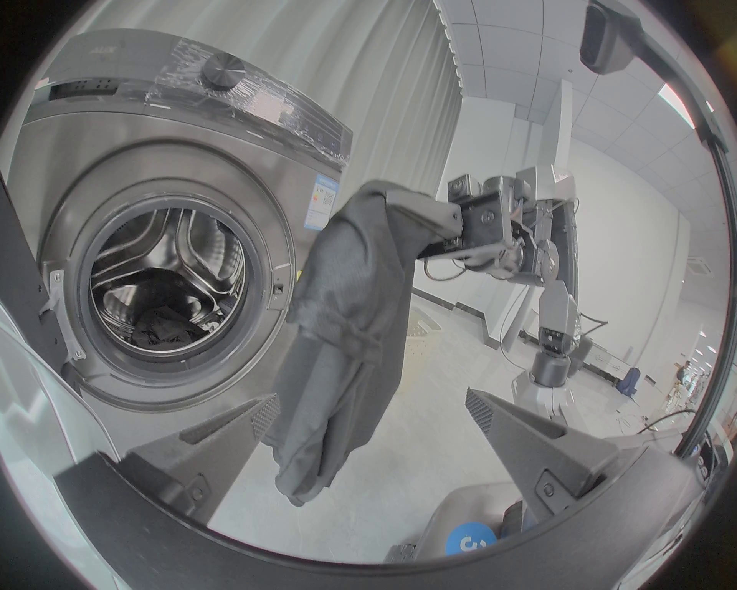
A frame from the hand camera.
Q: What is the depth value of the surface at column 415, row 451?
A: 58.2 centimetres
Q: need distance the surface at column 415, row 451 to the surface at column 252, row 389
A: 57.4 centimetres
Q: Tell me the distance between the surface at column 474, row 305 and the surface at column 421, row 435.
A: 227.0 centimetres
